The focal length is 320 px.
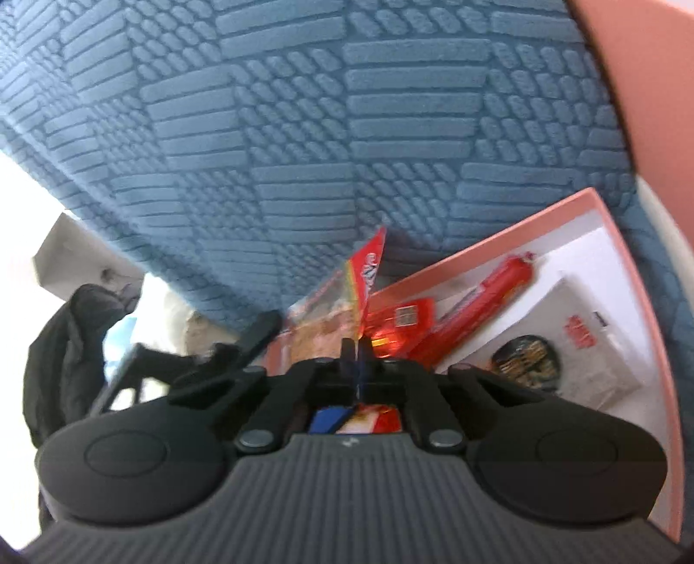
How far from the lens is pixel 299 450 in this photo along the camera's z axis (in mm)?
53

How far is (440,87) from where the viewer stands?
0.12 metres

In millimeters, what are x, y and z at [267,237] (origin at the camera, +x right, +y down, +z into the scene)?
(-57, -22, 208)

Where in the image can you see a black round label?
(525, 352)

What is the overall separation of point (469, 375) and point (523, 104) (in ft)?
0.37

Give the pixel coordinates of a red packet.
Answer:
(404, 317)

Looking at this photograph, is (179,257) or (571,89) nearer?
(571,89)

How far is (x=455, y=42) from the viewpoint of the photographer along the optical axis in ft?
0.33

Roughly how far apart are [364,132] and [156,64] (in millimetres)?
116

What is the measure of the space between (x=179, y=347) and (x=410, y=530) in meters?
0.29

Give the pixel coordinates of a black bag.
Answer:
(61, 347)

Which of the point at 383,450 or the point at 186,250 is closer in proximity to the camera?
the point at 383,450

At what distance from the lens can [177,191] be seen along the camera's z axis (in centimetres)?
18.6

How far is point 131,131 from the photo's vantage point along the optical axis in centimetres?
15.1

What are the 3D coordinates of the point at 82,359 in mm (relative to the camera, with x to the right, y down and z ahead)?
(-539, 180, 455)

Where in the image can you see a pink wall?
(642, 65)

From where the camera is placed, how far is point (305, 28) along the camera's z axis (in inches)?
4.11

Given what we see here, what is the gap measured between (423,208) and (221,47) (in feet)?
0.43

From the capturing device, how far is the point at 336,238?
0.20 metres

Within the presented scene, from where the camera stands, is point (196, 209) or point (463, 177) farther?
point (196, 209)

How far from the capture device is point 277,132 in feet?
0.48

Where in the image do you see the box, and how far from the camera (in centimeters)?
(499, 239), 17.0 centimeters

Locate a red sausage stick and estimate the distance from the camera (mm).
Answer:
(499, 286), 170 mm
